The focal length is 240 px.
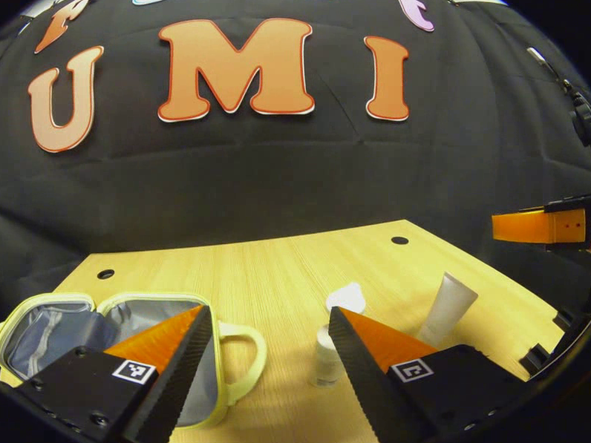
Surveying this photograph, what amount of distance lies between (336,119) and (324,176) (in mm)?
185

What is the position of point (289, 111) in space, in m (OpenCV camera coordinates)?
(-0.007, -0.305, 0.525)

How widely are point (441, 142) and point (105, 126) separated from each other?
3.372 ft

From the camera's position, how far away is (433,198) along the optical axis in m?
0.78

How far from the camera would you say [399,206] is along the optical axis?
784 millimetres

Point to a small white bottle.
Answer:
(326, 361)

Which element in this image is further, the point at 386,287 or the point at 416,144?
the point at 416,144

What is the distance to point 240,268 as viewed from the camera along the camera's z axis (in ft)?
1.92

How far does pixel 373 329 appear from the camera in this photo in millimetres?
116

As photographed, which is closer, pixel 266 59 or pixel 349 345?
pixel 349 345

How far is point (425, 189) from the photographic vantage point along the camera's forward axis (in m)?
0.76

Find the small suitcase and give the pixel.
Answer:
(46,326)

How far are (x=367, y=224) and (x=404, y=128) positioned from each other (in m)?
0.39

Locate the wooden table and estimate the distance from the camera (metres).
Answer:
[270,270], 0.578 metres

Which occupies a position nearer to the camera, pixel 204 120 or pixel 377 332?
pixel 377 332

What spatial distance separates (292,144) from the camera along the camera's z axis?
58.0cm

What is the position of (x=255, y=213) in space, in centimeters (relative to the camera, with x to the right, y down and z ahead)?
(-11.2, -2.6, 65.4)

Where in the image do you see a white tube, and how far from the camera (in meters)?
[448, 306], 0.236 meters

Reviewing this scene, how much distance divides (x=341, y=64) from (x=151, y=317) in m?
0.80

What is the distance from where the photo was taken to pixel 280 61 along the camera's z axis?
434mm

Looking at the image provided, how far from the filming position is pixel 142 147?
1.514ft
